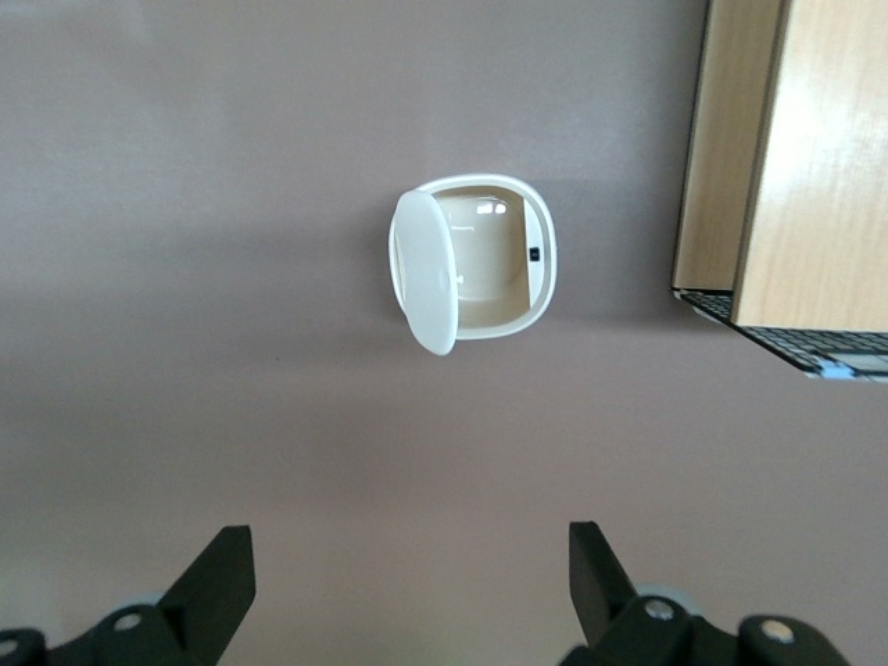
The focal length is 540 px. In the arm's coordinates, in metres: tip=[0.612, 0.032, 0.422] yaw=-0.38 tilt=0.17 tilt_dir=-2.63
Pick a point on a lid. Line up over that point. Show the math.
Lid: pixel (423, 249)
Spot straight below the gripper: (483, 281)
Offset right in the picture ≈ -0.039 m
Offset up in the picture ≈ 0.049 m
Picture right, in the arm's axes = (cos(yaw), sin(yaw)) = (cos(-0.38), sin(-0.38)) = (0.929, -0.371)
Picture up, in the arm's axes = (-sin(yaw), cos(yaw)) = (0.371, 0.929)
Move = offset right × picture right + offset up × picture up = -0.039 × (0.929, -0.371) + 0.049 × (0.371, 0.929) = (-0.018, 0.060) m
Goal = tip + move = (0.612, 0.032) + (-0.018, 0.060) = (0.594, 0.092) m
Length of the move = √((-0.018)² + 0.060²) = 0.063 m
Lined up before moving (within 0.02 m)? 0.063 ≥ 0.02, so no
